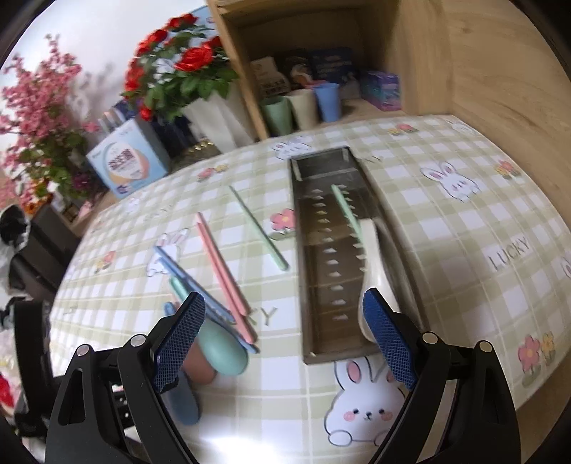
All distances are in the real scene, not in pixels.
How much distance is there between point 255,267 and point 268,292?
39mm

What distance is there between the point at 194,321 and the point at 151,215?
1.405 feet

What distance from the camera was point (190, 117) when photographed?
46.2 cm

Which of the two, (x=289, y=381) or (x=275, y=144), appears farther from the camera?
(x=275, y=144)

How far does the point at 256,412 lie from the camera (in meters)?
0.151

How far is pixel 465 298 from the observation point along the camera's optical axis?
6.14 inches

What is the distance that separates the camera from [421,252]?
0.679 ft

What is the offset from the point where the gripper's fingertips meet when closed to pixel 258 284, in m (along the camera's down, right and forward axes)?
(0.016, -0.027, 0.113)

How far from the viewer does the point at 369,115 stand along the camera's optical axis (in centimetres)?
52.3

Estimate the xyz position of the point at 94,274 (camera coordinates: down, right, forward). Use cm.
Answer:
(8.5, -43.0, 36.7)

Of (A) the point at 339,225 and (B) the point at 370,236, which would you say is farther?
(A) the point at 339,225

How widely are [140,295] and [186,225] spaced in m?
0.145

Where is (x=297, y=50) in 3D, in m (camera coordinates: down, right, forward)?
(-0.557, 0.047, 0.483)

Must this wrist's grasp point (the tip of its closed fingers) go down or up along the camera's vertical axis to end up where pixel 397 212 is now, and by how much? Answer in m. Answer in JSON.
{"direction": "up", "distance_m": 0.068}

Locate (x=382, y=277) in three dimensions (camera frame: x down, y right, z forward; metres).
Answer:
(0.037, 0.093, 0.188)

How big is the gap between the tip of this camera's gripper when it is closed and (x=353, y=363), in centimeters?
9.9

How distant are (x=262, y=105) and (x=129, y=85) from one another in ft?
1.081

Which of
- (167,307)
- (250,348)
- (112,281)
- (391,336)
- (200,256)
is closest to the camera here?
(391,336)

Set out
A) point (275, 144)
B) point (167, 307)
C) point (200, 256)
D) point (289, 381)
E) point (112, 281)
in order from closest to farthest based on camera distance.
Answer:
1. point (289, 381)
2. point (167, 307)
3. point (200, 256)
4. point (112, 281)
5. point (275, 144)

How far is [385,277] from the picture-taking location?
18.7 cm

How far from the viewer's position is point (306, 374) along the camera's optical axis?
16.6 cm

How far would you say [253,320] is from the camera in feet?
0.705

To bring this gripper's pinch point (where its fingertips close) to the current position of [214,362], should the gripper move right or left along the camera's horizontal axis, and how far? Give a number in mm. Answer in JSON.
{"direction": "left", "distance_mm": 65}

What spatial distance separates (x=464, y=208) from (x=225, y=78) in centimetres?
47.4

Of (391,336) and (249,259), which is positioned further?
(249,259)

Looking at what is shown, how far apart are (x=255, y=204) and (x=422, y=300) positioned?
0.875 feet

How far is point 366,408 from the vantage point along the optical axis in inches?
5.13
